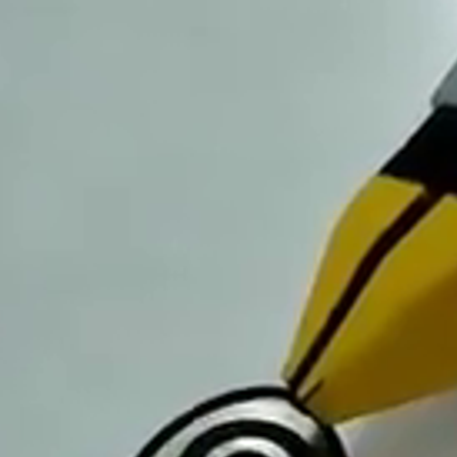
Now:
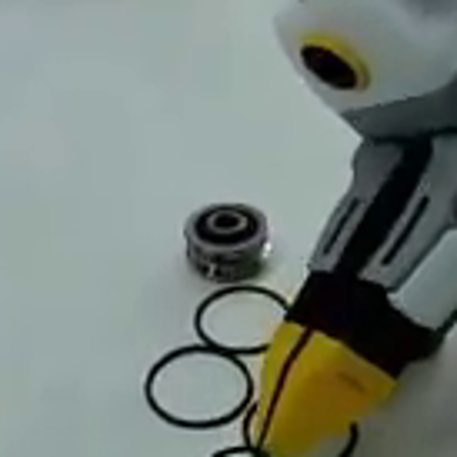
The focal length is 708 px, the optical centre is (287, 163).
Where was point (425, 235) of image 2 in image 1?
moved
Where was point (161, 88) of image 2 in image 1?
[55, 82]
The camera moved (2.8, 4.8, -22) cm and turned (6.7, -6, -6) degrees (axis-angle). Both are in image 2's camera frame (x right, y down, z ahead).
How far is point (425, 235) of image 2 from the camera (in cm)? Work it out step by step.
In image 1: it moved, so can't triangulate
Estimated depth ≈ 21.9 cm
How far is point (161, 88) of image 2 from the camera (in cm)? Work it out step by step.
In image 1: (55, 82)
Lens distortion: too large to triangulate
Estimated depth ≈ 52.5 cm
